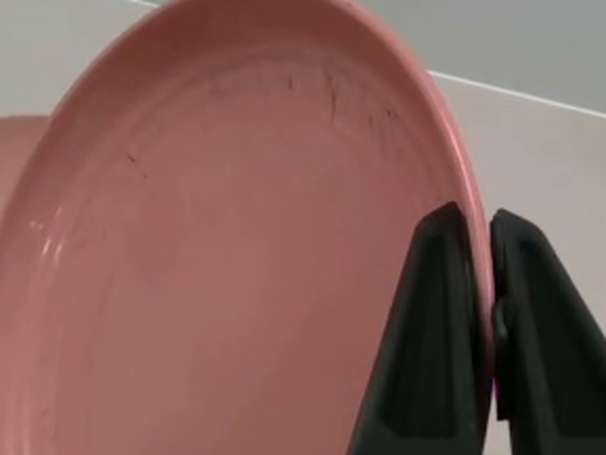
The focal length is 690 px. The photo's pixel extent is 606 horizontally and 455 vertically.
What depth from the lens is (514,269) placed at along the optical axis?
0.329 feet

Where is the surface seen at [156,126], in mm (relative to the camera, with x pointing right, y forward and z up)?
(-38, 193, 27)

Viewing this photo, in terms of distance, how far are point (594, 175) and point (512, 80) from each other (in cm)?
18.0

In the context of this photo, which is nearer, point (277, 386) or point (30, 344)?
point (277, 386)

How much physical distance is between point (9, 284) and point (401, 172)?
0.121m

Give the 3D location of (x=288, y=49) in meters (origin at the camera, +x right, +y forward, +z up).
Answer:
(-0.003, 0.165, 0.042)

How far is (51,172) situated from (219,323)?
0.220 ft

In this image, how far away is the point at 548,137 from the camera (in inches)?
24.84

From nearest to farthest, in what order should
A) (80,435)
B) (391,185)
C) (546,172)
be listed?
1. (391,185)
2. (80,435)
3. (546,172)

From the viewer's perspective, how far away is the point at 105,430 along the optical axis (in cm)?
18.8

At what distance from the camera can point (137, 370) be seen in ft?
0.617

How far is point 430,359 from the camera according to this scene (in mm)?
87

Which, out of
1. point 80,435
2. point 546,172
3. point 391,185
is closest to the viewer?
point 391,185

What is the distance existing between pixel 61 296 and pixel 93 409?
1.31 inches

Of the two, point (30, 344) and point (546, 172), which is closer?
point (30, 344)

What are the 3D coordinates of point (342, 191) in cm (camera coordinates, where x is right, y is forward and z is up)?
(0.9, 15.4, 0.8)

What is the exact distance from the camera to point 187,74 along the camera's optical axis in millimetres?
185

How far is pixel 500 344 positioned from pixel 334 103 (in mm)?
80

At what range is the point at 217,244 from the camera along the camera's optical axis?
18.0cm

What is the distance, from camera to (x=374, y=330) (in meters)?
0.142

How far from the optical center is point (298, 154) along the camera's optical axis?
16.5 cm

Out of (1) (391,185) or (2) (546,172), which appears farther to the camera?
(2) (546,172)

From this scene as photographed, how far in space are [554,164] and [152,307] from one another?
1.596 feet
